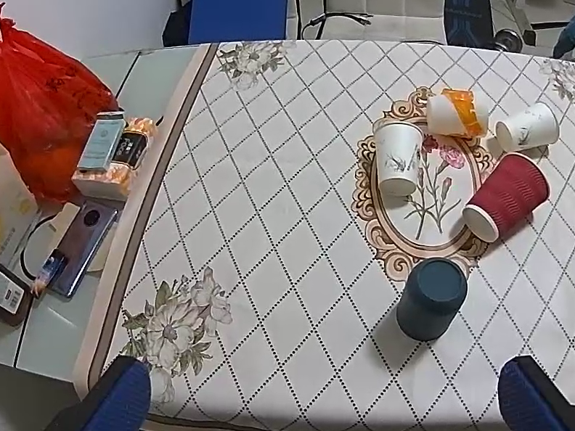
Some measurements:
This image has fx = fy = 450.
<question>Between the dark teal cup @ (432, 299) and the desk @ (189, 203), what's the distance?</question>
<answer>37.9cm</answer>
<question>How far off is the desk from whoever took this picture?</question>
<answer>63.2cm</answer>
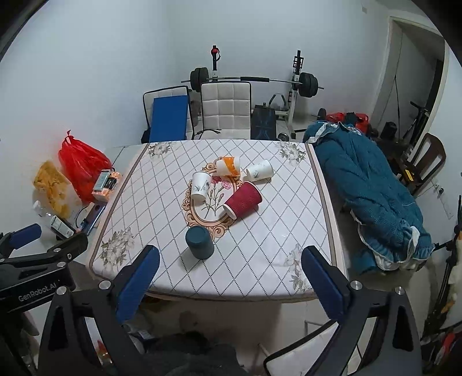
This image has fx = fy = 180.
<question>Between the red ribbed cup @ (243, 203) and the blue blanket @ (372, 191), what's the distance?</question>
<answer>109.9cm</answer>
<question>How far off is the white cup @ (200, 185) from whoever took this picture?</question>
<answer>59.1cm</answer>
